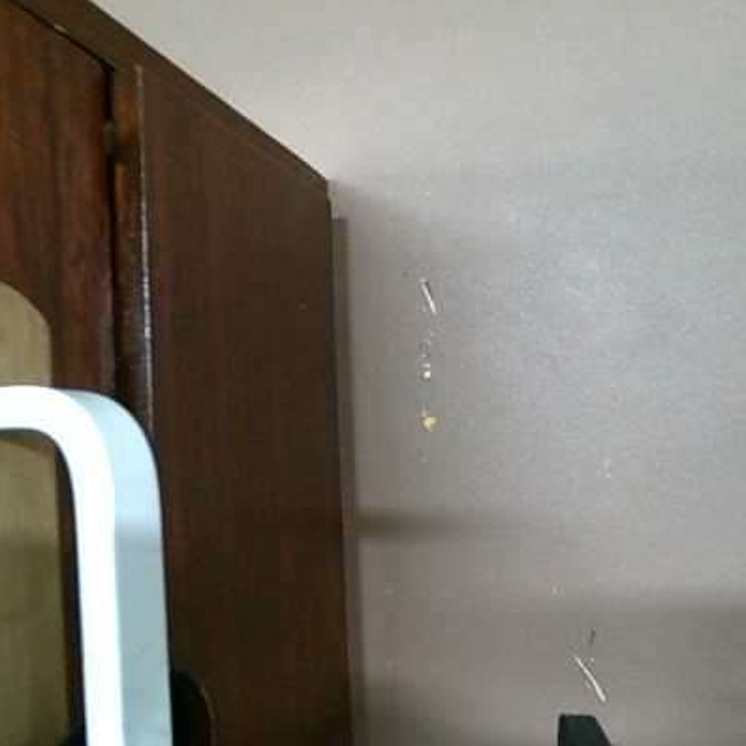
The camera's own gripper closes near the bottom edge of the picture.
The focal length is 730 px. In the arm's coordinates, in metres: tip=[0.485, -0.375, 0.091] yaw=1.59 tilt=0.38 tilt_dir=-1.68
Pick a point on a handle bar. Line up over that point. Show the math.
Handle bar: at (124, 637)
Spot straight below the gripper: (465, 619)
Offset right in the picture ~ -0.012 m
Offset up in the picture ~ 0.035 m, after correcting for the viewing angle (in raw pixels, the point is below the landing spot)
Picture right, in the arm's axes = (cos(yaw), sin(yaw)) = (cos(1.59), sin(1.59)) = (-0.019, 1.000)
Picture up, in the arm's axes = (-sin(yaw), cos(yaw)) = (-1.000, -0.019)
Move = offset right * picture right + offset up * picture up = -0.012 * (-0.019, 1.000) + 0.035 * (-1.000, -0.019) = (-0.035, -0.013) m
Goal = tip + move = (0.485, -0.375) + (-0.035, -0.013) = (0.450, -0.388) m
Length of the move = sqrt((-0.035)**2 + (-0.013)**2) = 0.037 m
Lined up before the move (within 0.02 m)? 0.037 >= 0.02, so no
